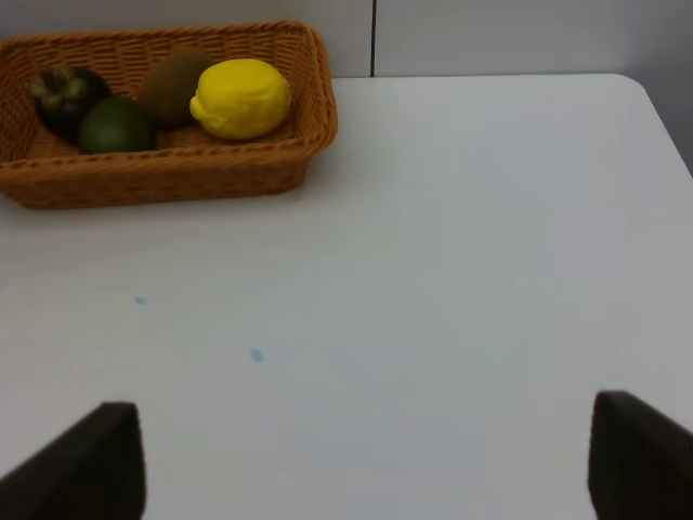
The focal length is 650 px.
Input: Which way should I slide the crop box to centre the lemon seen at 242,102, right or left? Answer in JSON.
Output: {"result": "left"}
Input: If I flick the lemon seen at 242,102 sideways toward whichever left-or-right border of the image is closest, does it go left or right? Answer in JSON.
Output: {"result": "left"}
